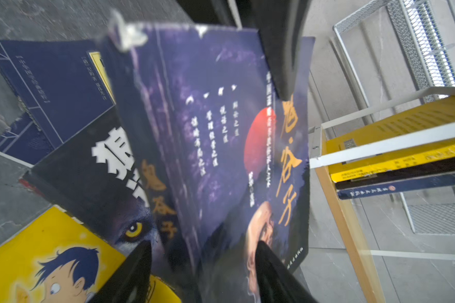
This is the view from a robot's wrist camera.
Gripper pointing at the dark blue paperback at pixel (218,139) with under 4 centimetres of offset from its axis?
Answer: No
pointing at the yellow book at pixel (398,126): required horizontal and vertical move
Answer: 28.3 centimetres to the right, 0.3 centimetres up
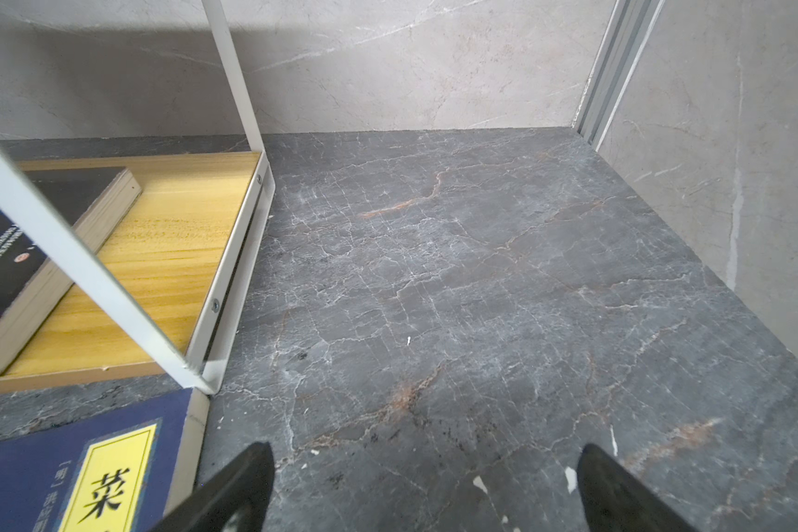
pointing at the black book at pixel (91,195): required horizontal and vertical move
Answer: 21.5 centimetres to the left, 4.2 centimetres up
